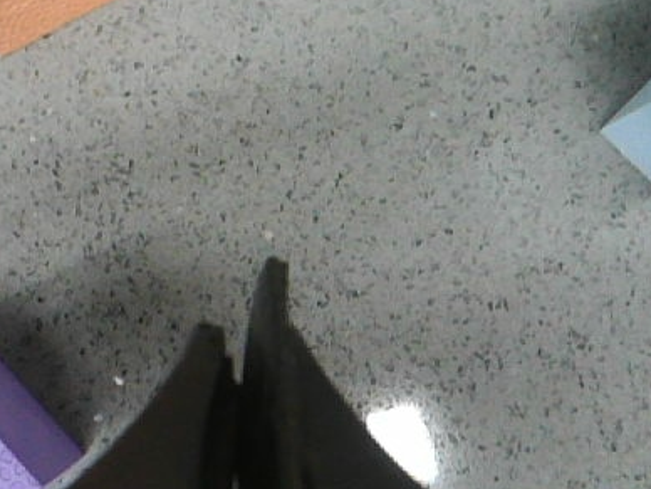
Depth of the surface at (423, 454) from the viewer?

Around 27.6 cm.

How much farther from the camera is the surface at (510, 51) than the surface at (393, 476)?

Around 21.4 cm.

Identify whichever of the surface at (108, 467) and the surface at (294, 5) lies farther from the camera.

The surface at (294, 5).

Find the distance between the surface at (205, 288) and the surface at (393, 476).

Around 19.7 cm.

Camera distance of the surface at (515, 467)?

Around 27.9 cm.

Taking depth into account, what's the distance between the surface at (515, 467) and the surface at (423, 454)?

Around 3.0 cm.

I want to know how far the surface at (205, 288) is from the camera.

Around 27.3 cm.

